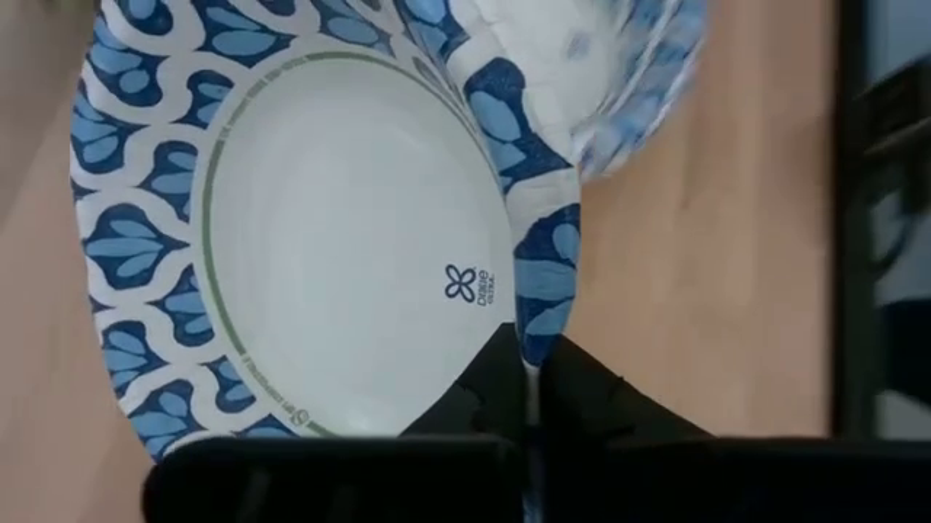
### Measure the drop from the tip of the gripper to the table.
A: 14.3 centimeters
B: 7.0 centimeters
A

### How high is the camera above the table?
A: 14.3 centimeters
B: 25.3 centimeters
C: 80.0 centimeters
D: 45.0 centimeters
B

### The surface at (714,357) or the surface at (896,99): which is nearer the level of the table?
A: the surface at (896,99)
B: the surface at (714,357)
B

